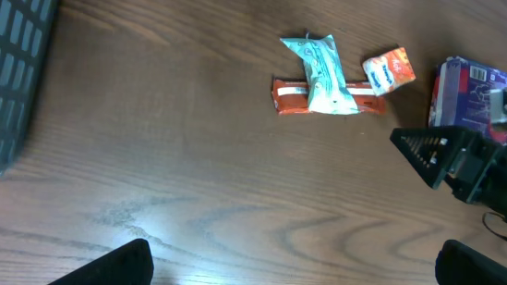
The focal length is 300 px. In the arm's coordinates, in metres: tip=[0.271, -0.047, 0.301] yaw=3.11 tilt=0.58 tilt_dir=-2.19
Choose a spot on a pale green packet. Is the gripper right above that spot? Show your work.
Pale green packet: at (331, 100)
Where the gripper would land: (208, 179)
Offset right in the image: about 0.143 m
Offset up in the image: about 0.102 m
Image right, in the arm's axes = (cos(yaw), sin(yaw)) = (cos(3.11), sin(3.11)) = (-1.000, 0.032)
Image up, in the arm's axes = (-sin(yaw), cos(yaw)) = (-0.032, -1.000)
Move = offset right * image right + offset up * image up = 0.143 * (-1.000, 0.032) + 0.102 * (-0.032, -1.000) = (-0.146, -0.097) m
Goal = tip + move = (0.271, -0.047) + (-0.146, -0.097) = (0.125, -0.144) m
Length of the move = sqrt((-0.146)^2 + (-0.097)^2) = 0.175 m
Lined up (within 0.02 m)? 0.175 >= 0.02, so no
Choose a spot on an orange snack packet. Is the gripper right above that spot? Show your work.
Orange snack packet: at (291, 91)
Where the gripper would land: (208, 179)
Offset right in the image: about 0.103 m
Offset up in the image: about 0.118 m
Image right, in the arm's axes = (cos(yaw), sin(yaw)) = (cos(3.11), sin(3.11)) = (-1.000, 0.032)
Image up, in the arm's axes = (-sin(yaw), cos(yaw)) = (-0.032, -1.000)
Move = offset right * image right + offset up * image up = 0.103 * (-1.000, 0.032) + 0.118 * (-0.032, -1.000) = (-0.107, -0.115) m
Goal = tip + move = (0.271, -0.047) + (-0.107, -0.115) = (0.164, -0.162) m
Length of the move = sqrt((-0.107)^2 + (-0.115)^2) = 0.157 m
Lined up (within 0.02 m)? 0.157 >= 0.02, so no
